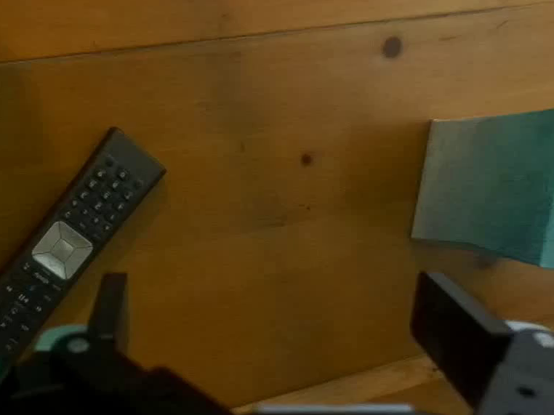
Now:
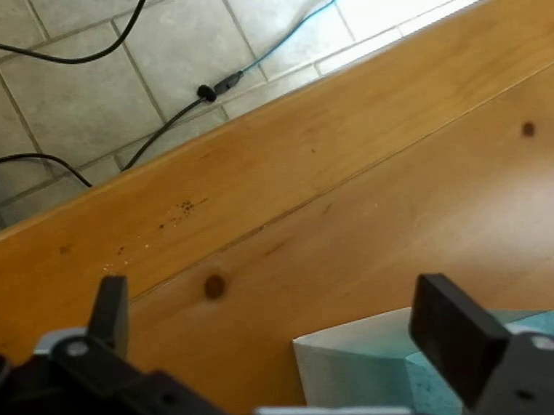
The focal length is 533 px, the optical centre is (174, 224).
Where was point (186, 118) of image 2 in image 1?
out of view
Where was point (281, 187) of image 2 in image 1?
out of view
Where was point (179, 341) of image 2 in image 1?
[350, 78]
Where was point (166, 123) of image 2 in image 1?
out of view
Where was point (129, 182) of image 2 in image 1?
out of view
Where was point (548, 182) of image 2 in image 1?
out of view
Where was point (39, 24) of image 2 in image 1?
out of view
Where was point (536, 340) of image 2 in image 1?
on the gripper
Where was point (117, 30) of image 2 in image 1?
out of view
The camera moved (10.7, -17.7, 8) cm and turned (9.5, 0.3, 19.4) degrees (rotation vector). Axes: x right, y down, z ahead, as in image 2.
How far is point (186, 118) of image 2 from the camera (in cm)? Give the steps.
Same point in image 1: out of view, so can't triangulate
Estimated depth: about 140.0 cm
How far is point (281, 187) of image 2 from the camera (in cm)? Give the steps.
Same point in image 1: out of view, so can't triangulate
Estimated depth: about 43.1 cm
